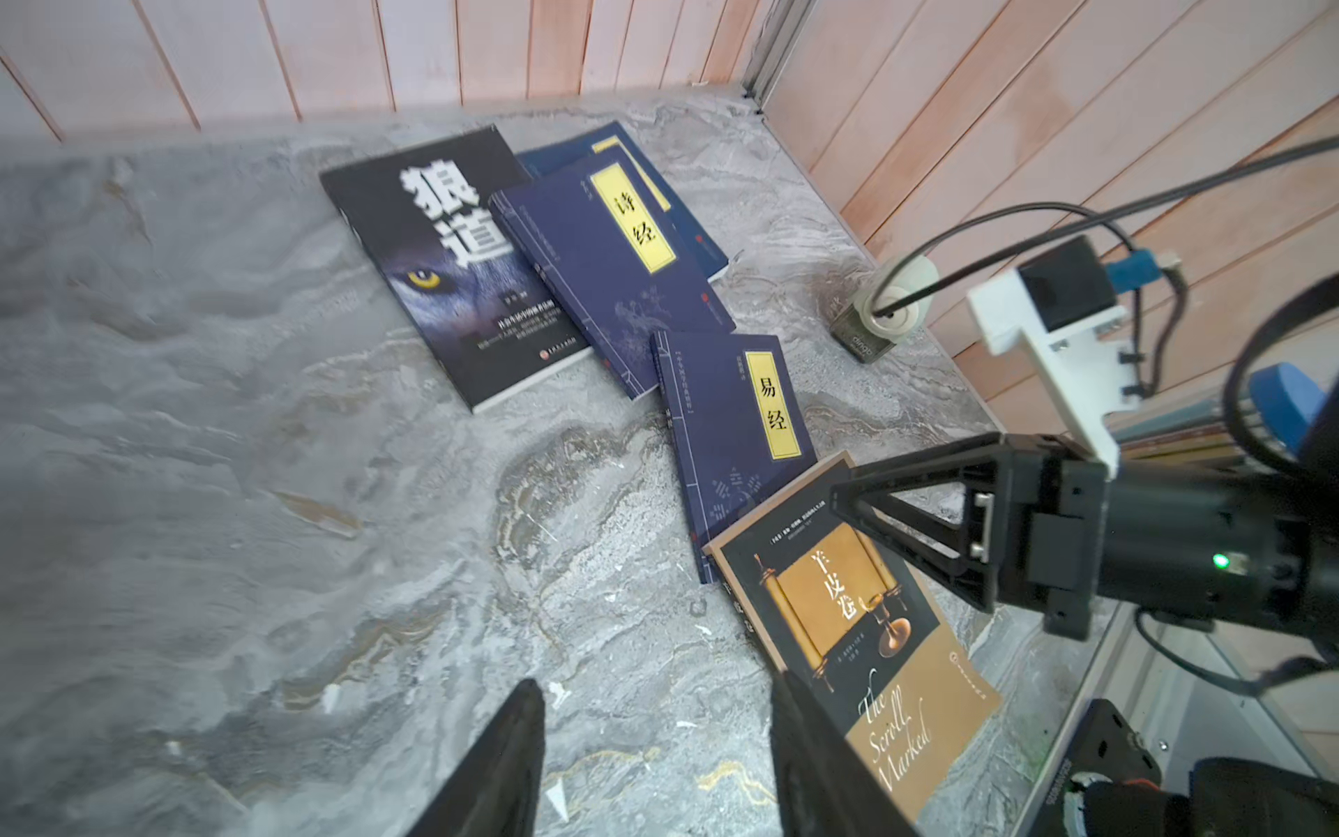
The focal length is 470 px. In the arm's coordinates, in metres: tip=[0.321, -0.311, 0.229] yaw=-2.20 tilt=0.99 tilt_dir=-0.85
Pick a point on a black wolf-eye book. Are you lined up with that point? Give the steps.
Black wolf-eye book: pixel (448, 268)
Going straight down, the gripper lands at: (541, 694)
Error right in the picture ≈ -0.098 m
Error up in the picture ≈ 0.257 m
Picture right, in the arm's axes = (cos(yaw), sin(yaw)) = (cos(-2.20), sin(-2.20)) = (-0.589, -0.808)
Picture up, in the arm's axes = (-sin(yaw), cos(yaw)) = (0.808, -0.589)
Move = error right × picture right + error up × picture up = -0.098 × (-0.589, -0.808) + 0.257 × (0.808, -0.589) = (0.265, -0.072) m
New position = tip + move = (0.321, -0.311) + (0.265, -0.072) = (0.586, -0.383) m
Length of the move = √(0.265² + (-0.072)²) = 0.275 m
Lined up (within 0.02 m)? 0.275 ≥ 0.02, so no
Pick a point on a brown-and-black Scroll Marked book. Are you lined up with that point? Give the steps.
Brown-and-black Scroll Marked book: pixel (853, 630)
Going straight down, the gripper lands at: (541, 694)
Error right in the picture ≈ 0.213 m
Error up in the picture ≈ 0.037 m
Picture right, in the arm's axes = (cos(yaw), sin(yaw)) = (cos(-2.20), sin(-2.20)) = (-0.589, -0.808)
Picture up, in the arm's axes = (-sin(yaw), cos(yaw)) = (0.808, -0.589)
Move = error right × picture right + error up × picture up = 0.213 × (-0.589, -0.808) + 0.037 × (0.808, -0.589) = (-0.096, -0.194) m
New position = tip + move = (0.321, -0.311) + (-0.096, -0.194) = (0.225, -0.505) m
Length of the move = √((-0.096)² + (-0.194)²) = 0.216 m
Lined up (within 0.02 m)? 0.216 ≥ 0.02, so no
